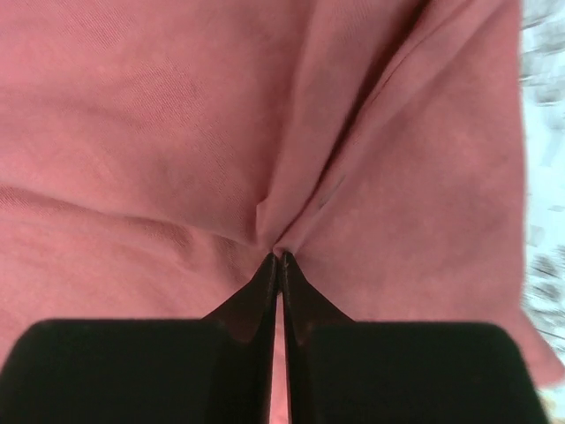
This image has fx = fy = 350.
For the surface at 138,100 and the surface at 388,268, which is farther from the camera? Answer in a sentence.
The surface at 388,268 is deeper.

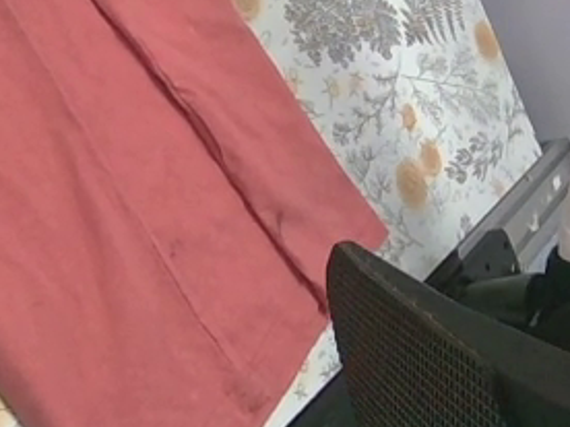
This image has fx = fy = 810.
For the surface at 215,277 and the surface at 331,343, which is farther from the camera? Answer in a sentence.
The surface at 331,343 is deeper.

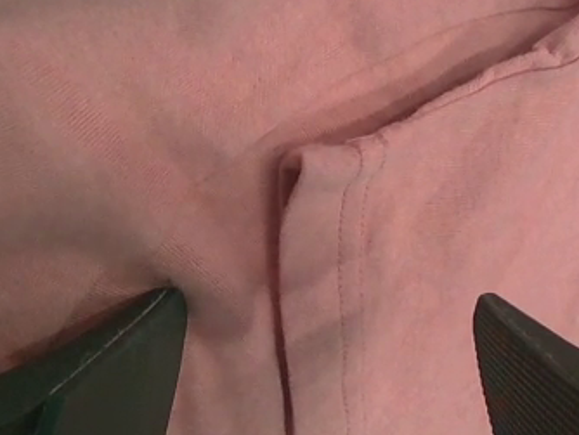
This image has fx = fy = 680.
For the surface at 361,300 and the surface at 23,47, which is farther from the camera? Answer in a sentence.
The surface at 361,300 is deeper.

